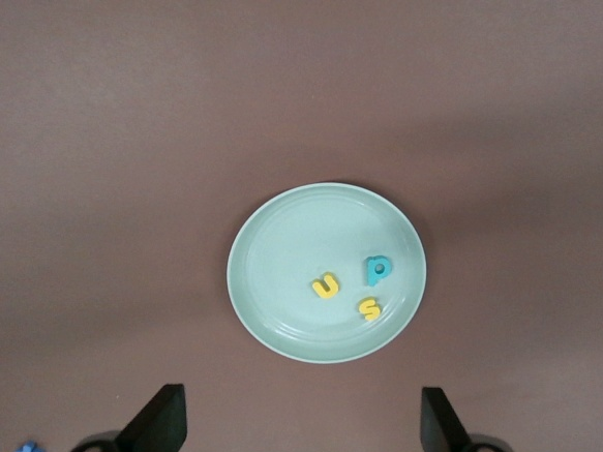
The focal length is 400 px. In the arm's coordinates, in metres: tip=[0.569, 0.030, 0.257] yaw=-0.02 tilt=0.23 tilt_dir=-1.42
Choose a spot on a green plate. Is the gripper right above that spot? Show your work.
Green plate: at (315, 230)
Going straight down, the gripper lands at: (309, 225)
Offset right in the image: about 0.006 m
Offset up in the image: about -0.006 m
Image right, in the arm's axes = (cos(yaw), sin(yaw)) = (cos(-0.02), sin(-0.02)) = (1.000, -0.020)
Image up, in the arm's axes = (-sin(yaw), cos(yaw)) = (0.020, 1.000)
Move = offset right * image right + offset up * image up = 0.006 * (1.000, -0.020) + (-0.006) * (0.020, 1.000) = (0.006, -0.006) m
Target = tip + move = (0.569, 0.030) + (0.006, -0.006) = (0.575, 0.024) m
Length of the move = sqrt(0.006^2 + (-0.006)^2) = 0.008 m
Lined up (within 0.02 m)? 0.008 < 0.02, so yes
